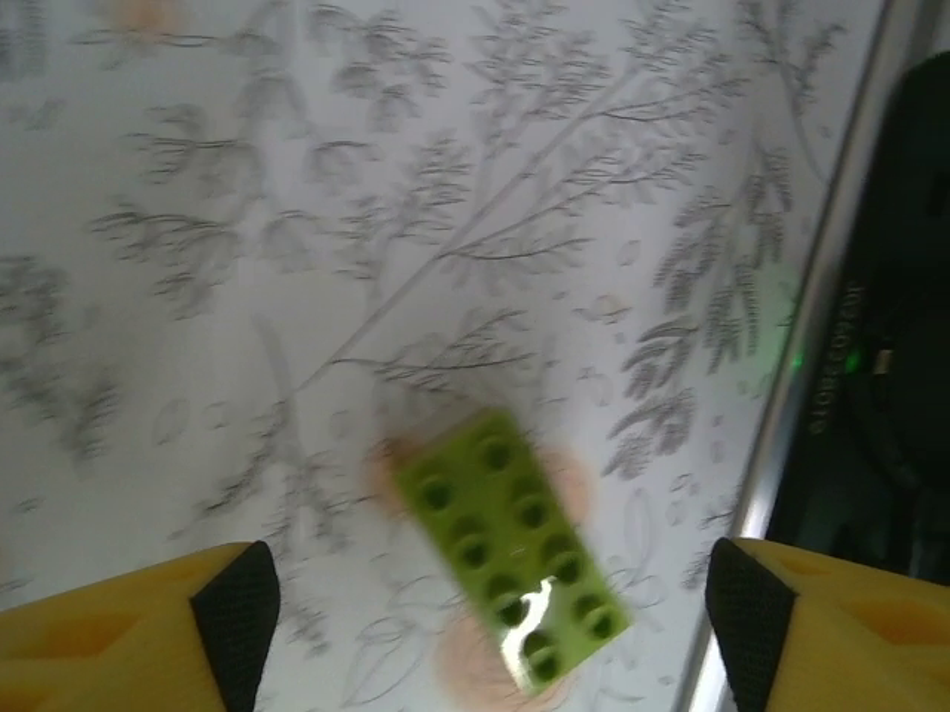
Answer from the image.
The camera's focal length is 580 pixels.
The lime green lego is roughly 0.029m across.
The longest visible dimension of the lime green lego is 0.064m.
The range from the camera to the lime green lego is 0.135m.
